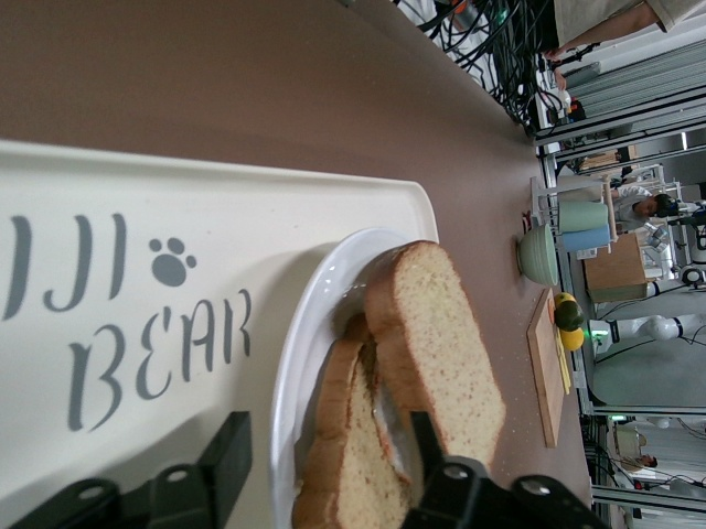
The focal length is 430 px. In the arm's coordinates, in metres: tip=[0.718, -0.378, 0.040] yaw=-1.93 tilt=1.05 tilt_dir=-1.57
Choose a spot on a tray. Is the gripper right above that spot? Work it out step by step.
Tray: at (156, 274)
Spot straight below the gripper: (294, 428)
Gap right in the image ≈ -0.052 m
Gap up in the image ≈ 0.058 m
Image right, in the arm's axes = (cos(yaw), sin(yaw)) = (cos(-1.93), sin(-1.93)) = (-0.352, -0.936)
Image up, in the arm's axes = (-sin(yaw), cos(yaw)) = (0.936, -0.352)
Move = gap right · image right + gap up · image up = -0.052 · (-0.352, -0.936) + 0.058 · (0.936, -0.352) = (0.073, 0.028) m
New position = tip + move = (0.718, -0.378) + (0.073, 0.028) = (0.791, -0.350) m
Distance to move = √(0.073² + 0.028²) = 0.078 m
Lined up (within 0.02 m)? 0.078 ≥ 0.02, so no
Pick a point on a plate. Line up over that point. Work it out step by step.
Plate: at (332, 298)
Spot straight below the gripper: (294, 428)
Gap right in the image ≈ 0.038 m
Gap up in the image ≈ 0.059 m
Image right, in the arm's axes = (cos(yaw), sin(yaw)) = (cos(-1.93), sin(-1.93)) = (-0.352, -0.936)
Image up, in the arm's axes = (-sin(yaw), cos(yaw)) = (0.936, -0.352)
Move = gap right · image right + gap up · image up = 0.038 · (-0.352, -0.936) + 0.059 · (0.936, -0.352) = (0.042, -0.056) m
New position = tip + move = (0.718, -0.378) + (0.042, -0.056) = (0.760, -0.434) m
Distance to move = √(0.042² + (-0.056)²) = 0.070 m
Lined up before moving (within 0.02 m)? 0.070 ≥ 0.02, so no
